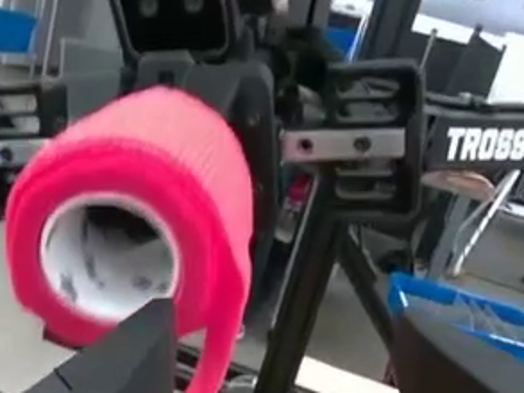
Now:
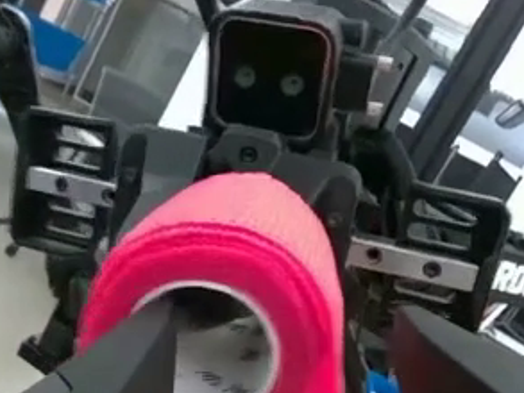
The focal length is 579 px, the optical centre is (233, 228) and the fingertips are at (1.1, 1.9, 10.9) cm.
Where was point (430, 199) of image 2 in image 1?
[356, 79]
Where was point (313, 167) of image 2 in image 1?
[222, 73]
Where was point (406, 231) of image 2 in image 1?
[340, 115]
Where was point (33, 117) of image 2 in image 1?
out of view
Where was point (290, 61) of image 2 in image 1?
out of view
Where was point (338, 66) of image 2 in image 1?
out of view
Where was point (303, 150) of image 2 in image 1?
[218, 62]
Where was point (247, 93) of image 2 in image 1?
[155, 21]
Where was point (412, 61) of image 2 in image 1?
out of view
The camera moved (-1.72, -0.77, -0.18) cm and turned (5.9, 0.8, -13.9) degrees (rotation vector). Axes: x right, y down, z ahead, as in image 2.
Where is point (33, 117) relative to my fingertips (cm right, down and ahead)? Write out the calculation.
In image 1: out of view, so can't triangulate
Depth by eye ~ 23.2 cm
Right of the camera = (x - centre x) * depth / focal length = (33 - 233) * 23.2 / 579 = -8.0 cm
Down from the camera = (y - centre y) * depth / focal length = (117 - 228) * 23.2 / 579 = -4.4 cm
Offset = (right, down, depth) - fingertips = (-8.0, -4.4, 23.2) - (1.1, 1.9, 10.9) = (-9.1, -6.3, 12.3) cm
Would closing now pinch that exact spot? no
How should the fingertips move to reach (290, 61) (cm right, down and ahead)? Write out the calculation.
In image 1: out of view, so can't triangulate
Depth by eye ~ 21.4 cm
Right of the camera = (x - centre x) * depth / focal length = (290 - 233) * 21.4 / 579 = 2.1 cm
Down from the camera = (y - centre y) * depth / focal length = (61 - 228) * 21.4 / 579 = -6.2 cm
Offset = (right, down, depth) - fingertips = (2.1, -6.2, 21.4) - (1.1, 1.9, 10.9) = (1.0, -8.1, 10.5) cm
Would closing now pinch that exact spot? no
